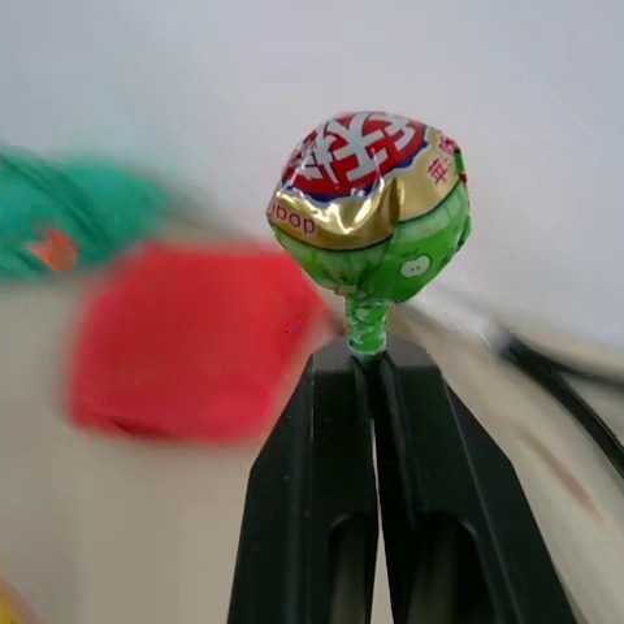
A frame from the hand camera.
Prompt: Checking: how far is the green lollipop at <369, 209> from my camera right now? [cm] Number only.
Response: 7.4

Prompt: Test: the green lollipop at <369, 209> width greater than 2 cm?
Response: Yes

